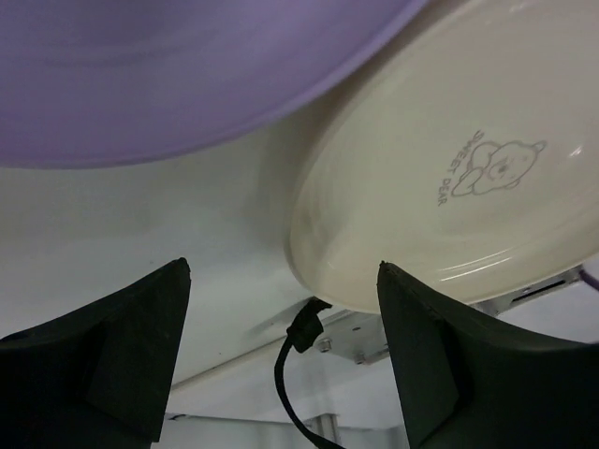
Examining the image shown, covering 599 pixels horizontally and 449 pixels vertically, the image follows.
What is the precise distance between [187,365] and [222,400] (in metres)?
0.109

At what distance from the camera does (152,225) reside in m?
0.161

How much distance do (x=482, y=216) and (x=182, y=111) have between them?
6.48 inches

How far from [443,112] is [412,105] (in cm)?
1.4

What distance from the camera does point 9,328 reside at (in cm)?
20.9

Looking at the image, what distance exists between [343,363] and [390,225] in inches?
7.62

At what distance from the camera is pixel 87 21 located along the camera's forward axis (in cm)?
9.3

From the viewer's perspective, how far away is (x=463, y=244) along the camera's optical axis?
8.64 inches

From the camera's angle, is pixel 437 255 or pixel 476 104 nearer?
pixel 476 104

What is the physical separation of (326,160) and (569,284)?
21.7cm

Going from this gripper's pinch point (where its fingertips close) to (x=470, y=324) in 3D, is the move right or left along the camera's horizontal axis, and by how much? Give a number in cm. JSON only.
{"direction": "right", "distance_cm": 4.4}

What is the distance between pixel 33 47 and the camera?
3.73 inches

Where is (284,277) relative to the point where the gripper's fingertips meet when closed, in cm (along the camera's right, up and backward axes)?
(-0.4, -1.2, -6.5)

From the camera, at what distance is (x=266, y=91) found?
0.105 meters

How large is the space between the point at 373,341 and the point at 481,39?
221 mm

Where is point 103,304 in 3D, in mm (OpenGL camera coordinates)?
(-53, -21, -96)

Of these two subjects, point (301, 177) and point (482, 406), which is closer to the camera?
point (482, 406)

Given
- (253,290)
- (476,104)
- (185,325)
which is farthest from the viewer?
(185,325)

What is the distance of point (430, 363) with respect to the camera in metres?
0.090

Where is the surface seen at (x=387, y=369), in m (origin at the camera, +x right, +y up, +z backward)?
(0.091, -0.156, -0.393)

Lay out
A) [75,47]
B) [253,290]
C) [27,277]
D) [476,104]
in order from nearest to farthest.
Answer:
[75,47] < [476,104] < [27,277] < [253,290]

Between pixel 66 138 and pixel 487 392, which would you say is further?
pixel 66 138

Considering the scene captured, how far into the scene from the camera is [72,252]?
0.166 meters

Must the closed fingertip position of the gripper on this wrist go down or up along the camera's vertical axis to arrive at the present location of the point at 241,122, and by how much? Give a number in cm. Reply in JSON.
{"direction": "up", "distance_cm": 4.8}

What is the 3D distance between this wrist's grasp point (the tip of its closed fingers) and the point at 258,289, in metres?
0.077

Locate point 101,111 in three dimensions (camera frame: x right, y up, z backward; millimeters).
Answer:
(-58, 33, -105)

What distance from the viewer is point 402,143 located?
148mm
